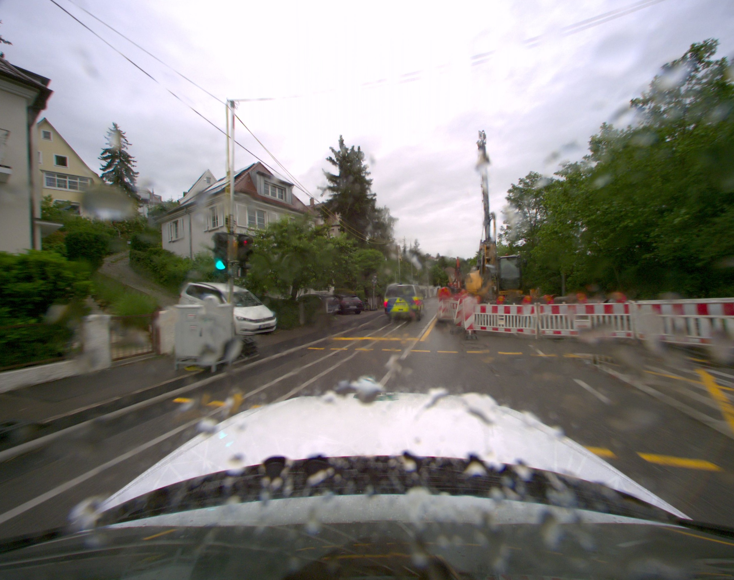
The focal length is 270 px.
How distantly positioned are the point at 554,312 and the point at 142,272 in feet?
76.2

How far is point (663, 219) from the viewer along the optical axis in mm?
11135

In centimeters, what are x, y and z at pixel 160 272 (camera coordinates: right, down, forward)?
(-1317, -99, 1709)

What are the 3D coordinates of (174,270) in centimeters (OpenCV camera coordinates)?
(-1143, -104, 1587)

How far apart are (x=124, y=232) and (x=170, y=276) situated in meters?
31.4

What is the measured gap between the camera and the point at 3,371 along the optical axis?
454 cm

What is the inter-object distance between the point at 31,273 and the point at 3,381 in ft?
6.41

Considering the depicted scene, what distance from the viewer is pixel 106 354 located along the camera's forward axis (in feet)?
18.5

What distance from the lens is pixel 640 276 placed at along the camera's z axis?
44.9ft

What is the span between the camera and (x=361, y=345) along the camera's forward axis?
8.17 metres

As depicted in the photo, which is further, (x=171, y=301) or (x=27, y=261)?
(x=171, y=301)

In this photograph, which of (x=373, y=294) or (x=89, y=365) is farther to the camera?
(x=373, y=294)

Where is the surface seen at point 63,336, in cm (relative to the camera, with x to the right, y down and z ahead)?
(-615, 95, 548)

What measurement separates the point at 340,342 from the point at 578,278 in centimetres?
2179

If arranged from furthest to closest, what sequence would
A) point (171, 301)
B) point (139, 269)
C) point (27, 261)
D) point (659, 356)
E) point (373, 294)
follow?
point (373, 294) → point (139, 269) → point (171, 301) → point (659, 356) → point (27, 261)

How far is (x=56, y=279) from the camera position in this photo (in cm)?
545

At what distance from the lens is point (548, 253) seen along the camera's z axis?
25.0 meters

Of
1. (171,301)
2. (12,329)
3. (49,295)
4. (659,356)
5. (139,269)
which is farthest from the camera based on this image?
(139,269)

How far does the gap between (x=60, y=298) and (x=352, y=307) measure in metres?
14.6

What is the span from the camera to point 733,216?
842cm

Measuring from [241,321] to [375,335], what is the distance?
4.64 m

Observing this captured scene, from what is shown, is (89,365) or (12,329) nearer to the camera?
(12,329)

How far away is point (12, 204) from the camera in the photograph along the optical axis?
27.7 ft
